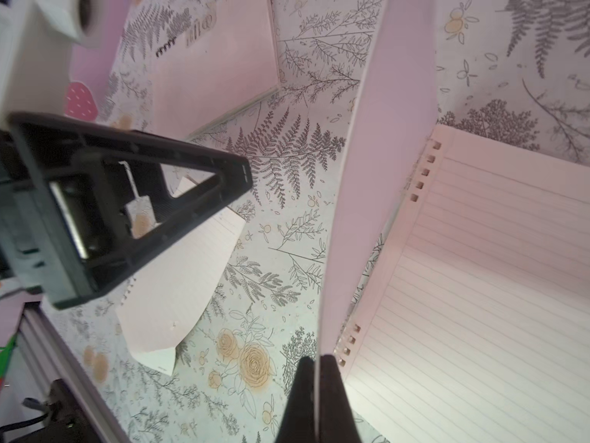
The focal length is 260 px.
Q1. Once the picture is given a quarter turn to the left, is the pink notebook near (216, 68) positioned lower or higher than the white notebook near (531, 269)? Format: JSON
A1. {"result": "lower"}

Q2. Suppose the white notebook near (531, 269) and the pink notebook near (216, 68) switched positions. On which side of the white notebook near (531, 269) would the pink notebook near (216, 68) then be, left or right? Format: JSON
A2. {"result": "right"}

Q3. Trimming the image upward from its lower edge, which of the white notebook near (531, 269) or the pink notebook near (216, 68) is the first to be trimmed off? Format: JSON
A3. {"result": "the white notebook"}

